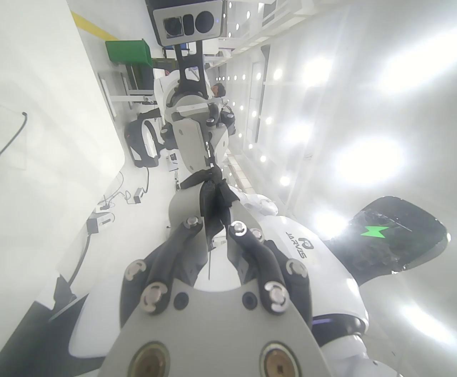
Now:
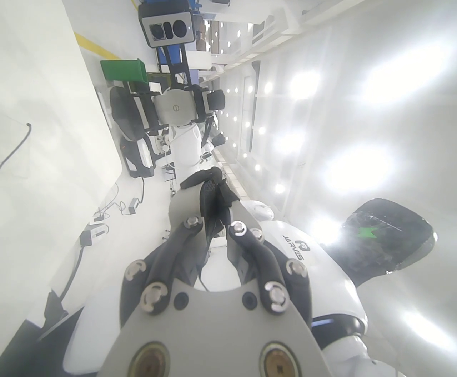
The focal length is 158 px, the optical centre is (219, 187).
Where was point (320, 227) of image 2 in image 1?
[324, 221]
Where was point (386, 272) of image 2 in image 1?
[392, 272]
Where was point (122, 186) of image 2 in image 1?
[127, 175]
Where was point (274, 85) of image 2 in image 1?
[284, 71]
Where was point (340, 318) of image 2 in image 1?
[340, 318]
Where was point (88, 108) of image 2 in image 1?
[88, 96]
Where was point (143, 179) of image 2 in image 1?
[148, 169]
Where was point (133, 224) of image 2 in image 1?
[138, 213]
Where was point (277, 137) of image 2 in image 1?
[284, 128]
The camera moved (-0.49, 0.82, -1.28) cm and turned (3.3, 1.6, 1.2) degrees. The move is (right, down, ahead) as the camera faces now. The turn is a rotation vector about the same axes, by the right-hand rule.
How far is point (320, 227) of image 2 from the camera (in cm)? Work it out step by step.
In image 1: (324, 221)
Lens distortion: small
With the camera's turn undone = (324, 221) rotated by (-3.3, -1.6, -1.2) degrees = (320, 228)
Parallax in y = 228 - 227 = 1 px, too small to triangulate
Depth by eye: about 430.3 cm
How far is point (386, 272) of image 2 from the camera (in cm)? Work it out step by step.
In image 1: (392, 272)
Lens distortion: small
With the camera's turn undone = (392, 272) rotated by (-3.3, -1.6, -1.2) degrees = (390, 278)
Parallax in y = 278 - 272 = 6 px, too small to triangulate
Depth by eye: about 41.8 cm
